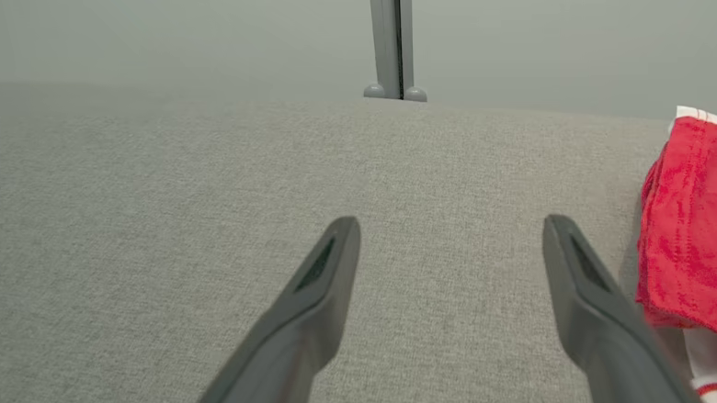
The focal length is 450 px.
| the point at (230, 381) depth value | 6.9 cm |
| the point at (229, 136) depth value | 39.2 cm |
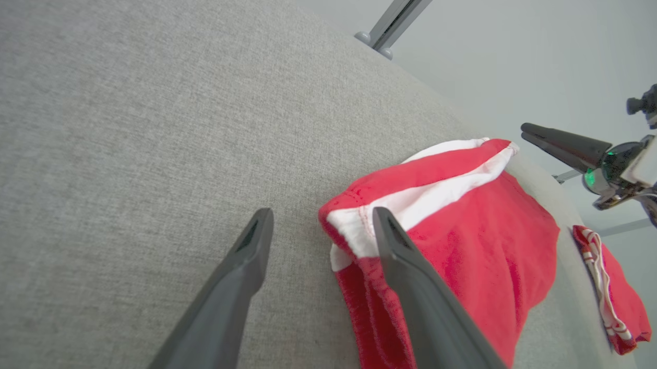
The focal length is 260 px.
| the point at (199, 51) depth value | 16.7 cm |
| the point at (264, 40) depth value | 20.7 cm |
